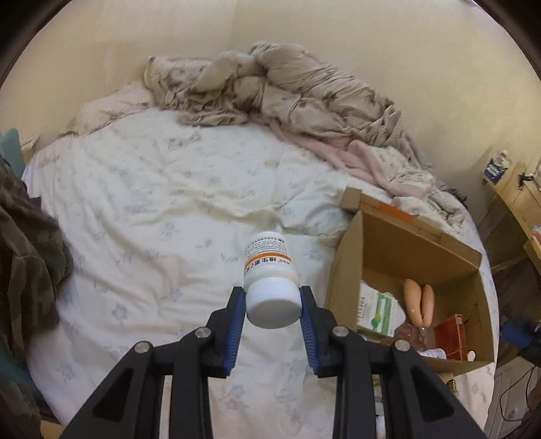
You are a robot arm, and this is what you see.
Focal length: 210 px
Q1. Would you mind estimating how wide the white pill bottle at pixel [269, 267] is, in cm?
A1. 3.1

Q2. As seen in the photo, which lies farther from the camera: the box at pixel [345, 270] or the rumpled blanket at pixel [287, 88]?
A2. rumpled blanket

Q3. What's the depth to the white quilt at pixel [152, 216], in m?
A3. 0.321

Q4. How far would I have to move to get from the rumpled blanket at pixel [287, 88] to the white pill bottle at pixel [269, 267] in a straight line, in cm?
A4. 81.8

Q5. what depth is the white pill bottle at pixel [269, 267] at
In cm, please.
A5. 11.6

